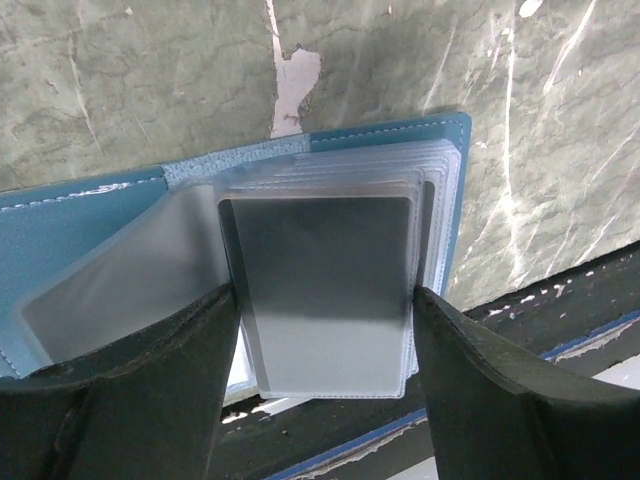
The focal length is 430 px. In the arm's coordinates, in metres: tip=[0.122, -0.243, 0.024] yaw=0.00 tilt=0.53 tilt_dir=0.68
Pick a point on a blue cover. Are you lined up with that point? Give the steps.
Blue cover: pixel (3, 239)
Going straight down, the gripper lands at: (325, 293)
Offset right in the picture ≈ -0.086 m
Offset up in the picture ≈ 0.035 m
Picture right, in the arm's axes = (cos(yaw), sin(yaw)) = (cos(0.00), sin(0.00)) = (1.000, 0.000)
Picture up, in the arm's axes = (-sin(yaw), cos(yaw)) = (0.000, 1.000)
Move = offset right * picture right + offset up * picture up = -0.086 * (1.000, 0.000) + 0.035 * (0.000, 1.000) = (-0.086, 0.035) m
Goal = tip + move = (0.122, -0.243) + (-0.086, 0.035) = (0.036, -0.208) m
Length of the move = sqrt((-0.086)^2 + 0.035^2) = 0.093 m
Lined up (within 0.02 m)? 0.093 >= 0.02, so no
